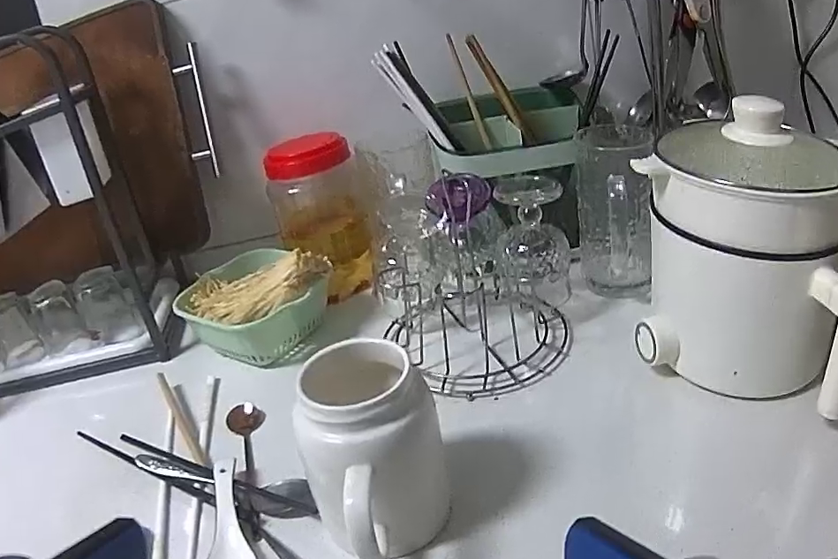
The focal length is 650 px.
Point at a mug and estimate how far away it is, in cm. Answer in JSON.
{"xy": [373, 461], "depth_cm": 35.7}
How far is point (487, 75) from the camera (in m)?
0.591
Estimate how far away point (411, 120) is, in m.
0.696
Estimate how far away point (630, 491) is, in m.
0.409
